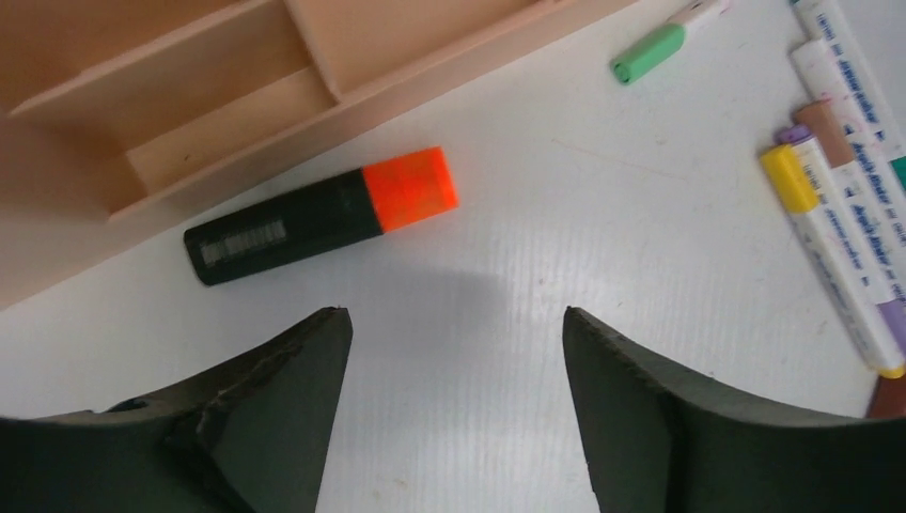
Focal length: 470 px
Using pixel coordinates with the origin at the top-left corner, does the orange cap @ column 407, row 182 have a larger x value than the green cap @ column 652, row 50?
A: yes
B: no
B: no
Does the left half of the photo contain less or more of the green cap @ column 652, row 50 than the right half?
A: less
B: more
A: less
